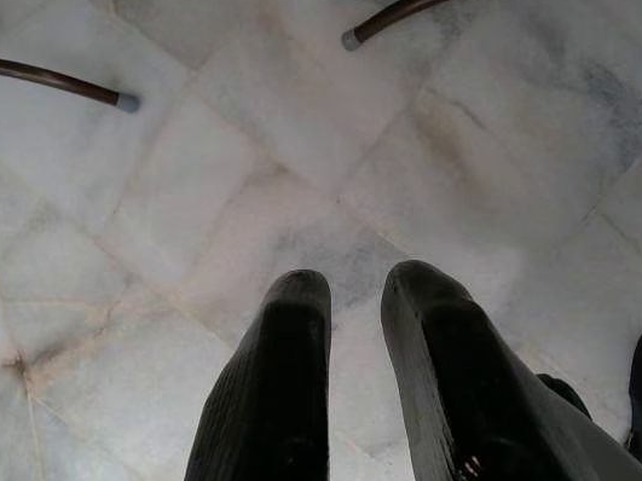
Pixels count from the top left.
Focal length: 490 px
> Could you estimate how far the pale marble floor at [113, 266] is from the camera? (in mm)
Roughly 740 mm
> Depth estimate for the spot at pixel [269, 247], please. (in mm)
Roughly 705 mm
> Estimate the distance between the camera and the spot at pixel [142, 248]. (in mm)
Roughly 735 mm
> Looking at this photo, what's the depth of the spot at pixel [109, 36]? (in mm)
Roughly 787 mm
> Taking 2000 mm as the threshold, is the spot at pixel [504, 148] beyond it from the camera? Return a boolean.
False
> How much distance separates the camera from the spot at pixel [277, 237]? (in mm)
Roughly 705 mm
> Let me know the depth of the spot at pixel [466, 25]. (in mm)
Roughly 690 mm
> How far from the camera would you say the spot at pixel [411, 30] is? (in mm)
Roughly 700 mm
